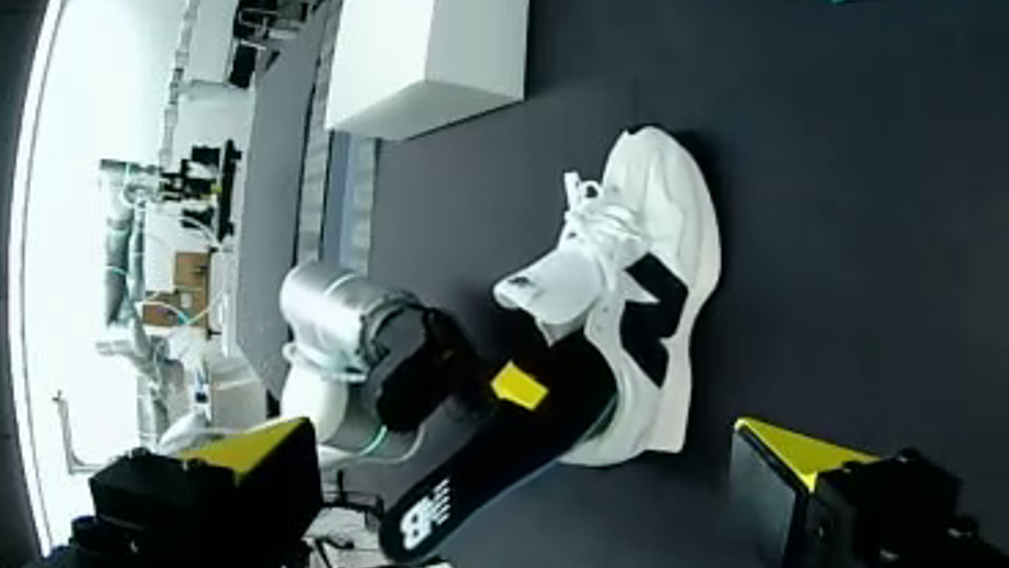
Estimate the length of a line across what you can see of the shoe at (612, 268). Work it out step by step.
Physical size ≈ 25.1 cm
Endpoints: (571, 172), (685, 437)
Size in pixels = √((685 − 571)² + (437 − 172)²) = 288 px
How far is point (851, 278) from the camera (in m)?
0.37
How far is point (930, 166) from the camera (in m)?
0.32
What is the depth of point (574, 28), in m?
0.64
